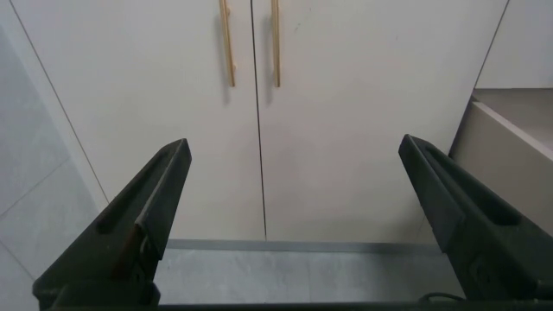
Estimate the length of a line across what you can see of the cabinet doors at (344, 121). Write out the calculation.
True span: about 37.3 cm
Opposite edges: (260, 121), (460, 121)
Span in pixels = 460 - 260 = 200 px
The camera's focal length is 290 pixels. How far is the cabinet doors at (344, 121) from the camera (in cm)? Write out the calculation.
Distance from the camera = focal length * true span / span in pixels = 290 * 37.3 / 200 = 54.1 cm
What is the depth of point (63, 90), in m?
0.515
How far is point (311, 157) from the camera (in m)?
0.582
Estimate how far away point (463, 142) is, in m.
0.540
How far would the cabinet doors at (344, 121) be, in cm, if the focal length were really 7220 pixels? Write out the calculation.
Distance from the camera = focal length * true span / span in pixels = 7220 * 37.3 / 200 = 1346.5 cm
